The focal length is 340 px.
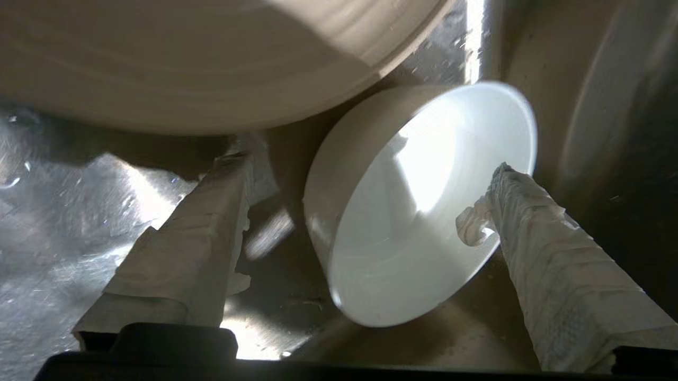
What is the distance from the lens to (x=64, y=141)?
0.364ft

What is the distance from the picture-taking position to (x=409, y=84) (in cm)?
16.4

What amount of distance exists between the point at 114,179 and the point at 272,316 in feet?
0.35

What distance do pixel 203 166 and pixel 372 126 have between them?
0.07m

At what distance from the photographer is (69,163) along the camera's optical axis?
0.11m

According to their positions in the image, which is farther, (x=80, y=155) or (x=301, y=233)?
(x=301, y=233)

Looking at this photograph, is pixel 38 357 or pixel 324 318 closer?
pixel 38 357

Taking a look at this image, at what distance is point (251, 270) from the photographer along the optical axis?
0.555ft

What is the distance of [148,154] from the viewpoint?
0.12 m

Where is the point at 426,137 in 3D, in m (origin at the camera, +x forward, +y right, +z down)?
(0.181, 0.046, -0.029)

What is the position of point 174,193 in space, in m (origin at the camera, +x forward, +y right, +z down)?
(0.135, -0.066, 0.001)

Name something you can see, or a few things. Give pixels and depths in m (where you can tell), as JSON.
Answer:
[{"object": "small white bowl", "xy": [424, 211], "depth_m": 0.205}, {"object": "cream plate", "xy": [211, 57]}]

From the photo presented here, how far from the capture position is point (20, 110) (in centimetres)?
10.2

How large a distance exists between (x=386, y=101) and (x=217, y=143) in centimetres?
7.1

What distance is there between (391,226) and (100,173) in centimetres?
14.3

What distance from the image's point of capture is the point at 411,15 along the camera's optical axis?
127 mm

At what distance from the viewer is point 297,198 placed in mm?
167
